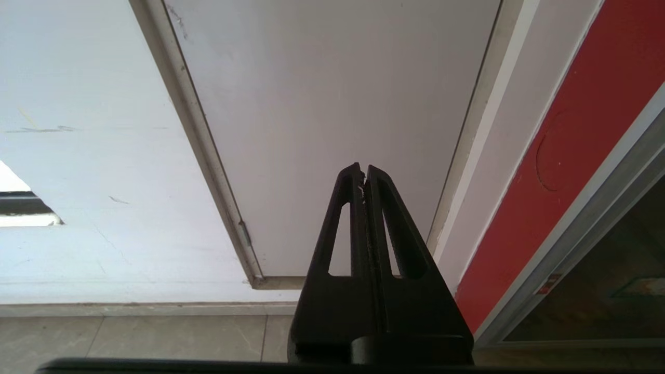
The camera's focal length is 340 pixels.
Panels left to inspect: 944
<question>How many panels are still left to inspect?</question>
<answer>There are 944 panels left to inspect.</answer>
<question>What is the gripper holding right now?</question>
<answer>Nothing, its fingers look empty.</answer>
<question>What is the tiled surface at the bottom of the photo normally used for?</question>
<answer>It is a floor, which people walk on and stand things on.</answer>
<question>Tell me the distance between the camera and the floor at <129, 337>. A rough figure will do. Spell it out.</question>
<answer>One hundred centimetres</answer>
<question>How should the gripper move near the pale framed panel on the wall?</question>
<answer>Slowly, without scraping the surface.</answer>
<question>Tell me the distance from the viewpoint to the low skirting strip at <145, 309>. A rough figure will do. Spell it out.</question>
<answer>One hundred three centimetres</answer>
